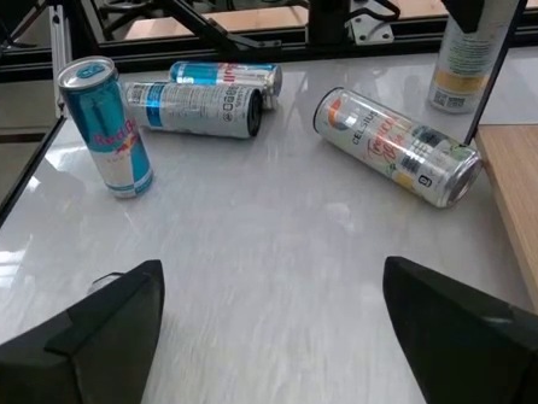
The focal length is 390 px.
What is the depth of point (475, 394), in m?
0.07
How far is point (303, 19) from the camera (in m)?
0.65
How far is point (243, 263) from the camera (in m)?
0.35
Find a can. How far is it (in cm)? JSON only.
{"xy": [215, 110], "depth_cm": 42.6}
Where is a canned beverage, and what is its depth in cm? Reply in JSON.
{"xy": [432, 164], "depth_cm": 33.0}
